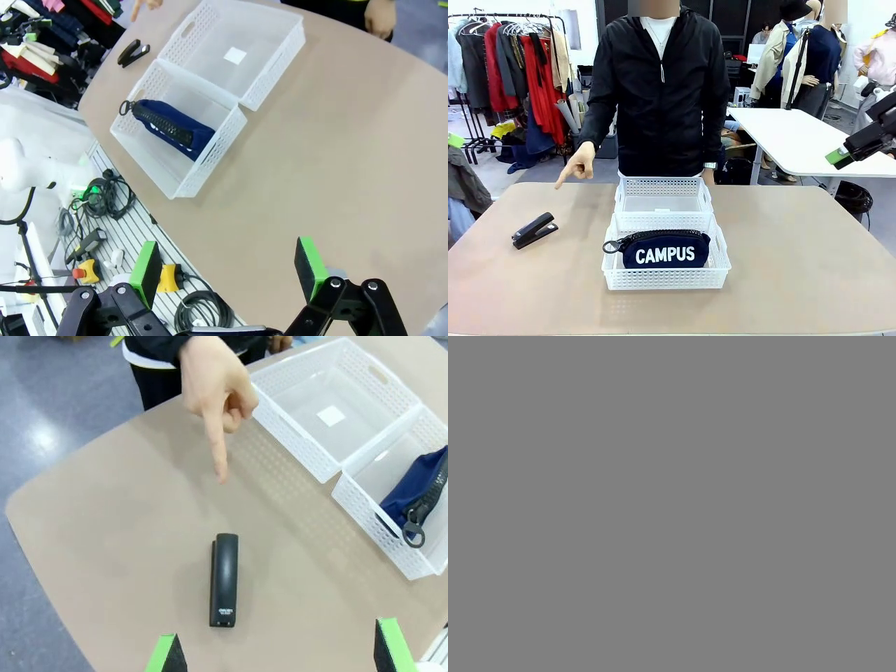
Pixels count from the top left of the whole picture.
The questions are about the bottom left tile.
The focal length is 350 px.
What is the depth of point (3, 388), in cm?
161.8
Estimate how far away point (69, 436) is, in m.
1.56
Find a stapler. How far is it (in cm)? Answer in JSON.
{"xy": [225, 579], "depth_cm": 42.2}
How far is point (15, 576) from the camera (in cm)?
125.6
